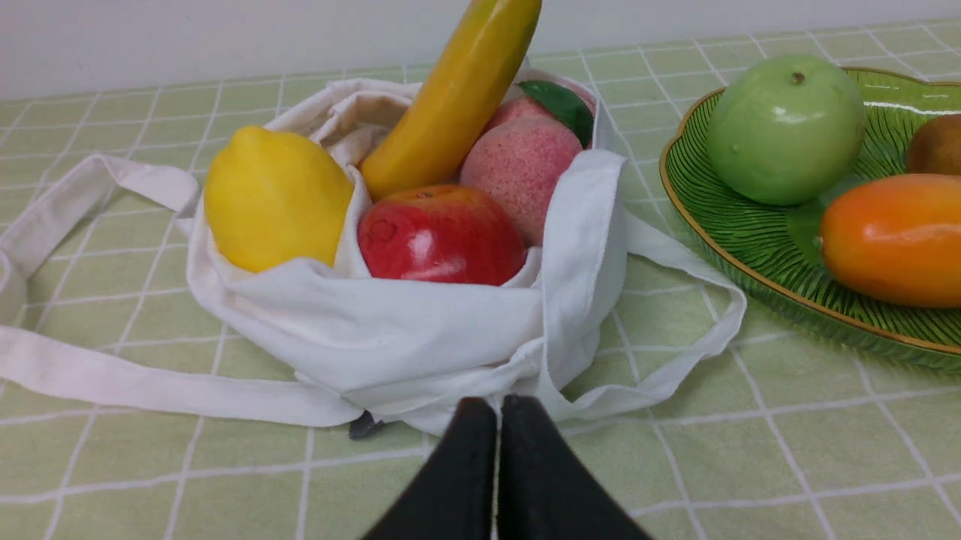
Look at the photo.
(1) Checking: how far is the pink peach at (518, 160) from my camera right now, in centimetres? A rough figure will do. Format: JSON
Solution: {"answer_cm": 29}
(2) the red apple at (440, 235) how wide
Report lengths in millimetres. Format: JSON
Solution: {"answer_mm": 66}
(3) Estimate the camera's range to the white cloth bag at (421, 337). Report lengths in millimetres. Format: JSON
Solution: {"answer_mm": 238}
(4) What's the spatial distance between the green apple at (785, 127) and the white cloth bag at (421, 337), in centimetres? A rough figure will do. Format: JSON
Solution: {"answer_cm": 22}
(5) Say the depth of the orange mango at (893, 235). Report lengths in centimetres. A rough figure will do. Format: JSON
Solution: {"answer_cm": 29}
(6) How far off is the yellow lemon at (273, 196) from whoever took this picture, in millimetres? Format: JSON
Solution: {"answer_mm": 271}
